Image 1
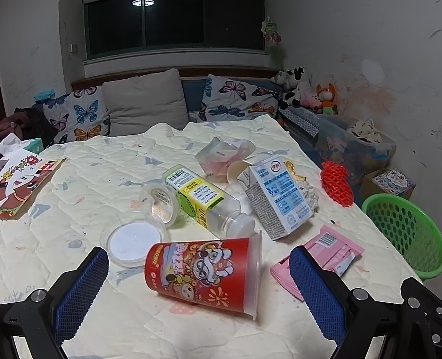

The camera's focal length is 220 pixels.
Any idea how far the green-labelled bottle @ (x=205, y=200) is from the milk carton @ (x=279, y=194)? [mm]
103
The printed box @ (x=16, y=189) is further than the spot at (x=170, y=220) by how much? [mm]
50
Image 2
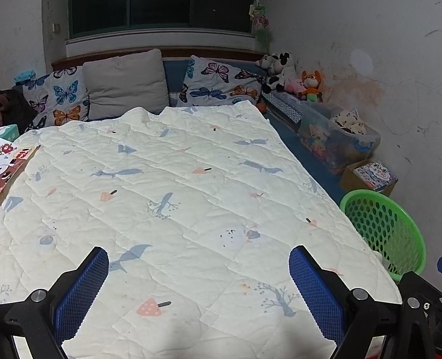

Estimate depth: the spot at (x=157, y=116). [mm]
630
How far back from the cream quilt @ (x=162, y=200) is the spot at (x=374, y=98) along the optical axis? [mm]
617
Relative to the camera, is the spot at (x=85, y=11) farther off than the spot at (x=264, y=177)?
yep
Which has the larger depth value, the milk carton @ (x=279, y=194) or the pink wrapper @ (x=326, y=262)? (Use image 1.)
milk carton
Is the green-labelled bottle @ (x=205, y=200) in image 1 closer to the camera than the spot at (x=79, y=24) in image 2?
yep
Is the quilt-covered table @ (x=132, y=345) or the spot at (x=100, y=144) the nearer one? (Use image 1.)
quilt-covered table @ (x=132, y=345)
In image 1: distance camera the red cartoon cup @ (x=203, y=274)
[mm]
187
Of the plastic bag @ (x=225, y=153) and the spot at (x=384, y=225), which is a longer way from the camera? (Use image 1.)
spot at (x=384, y=225)
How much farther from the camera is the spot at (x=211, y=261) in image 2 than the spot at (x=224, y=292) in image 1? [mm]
93
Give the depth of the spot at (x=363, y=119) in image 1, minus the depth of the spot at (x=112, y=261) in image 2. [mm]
921
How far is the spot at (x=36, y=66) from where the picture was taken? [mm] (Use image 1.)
1285
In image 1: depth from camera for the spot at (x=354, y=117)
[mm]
1238
